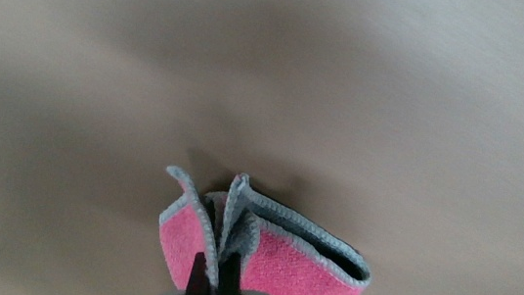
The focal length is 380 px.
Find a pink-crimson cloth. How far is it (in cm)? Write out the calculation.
Location: (294, 262)
Edge pixels: (160, 218), (369, 270)
Size in the image = sqrt((369 - 160)^2 + (270 - 218)^2) = 215 px
Actual size ≈ 9.9 cm
Distance = focal length * actual size / size in the image = 380 * 9.9 / 215 = 17.5 cm
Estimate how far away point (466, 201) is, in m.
0.17
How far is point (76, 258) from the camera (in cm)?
21.4
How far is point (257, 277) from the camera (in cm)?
16.4
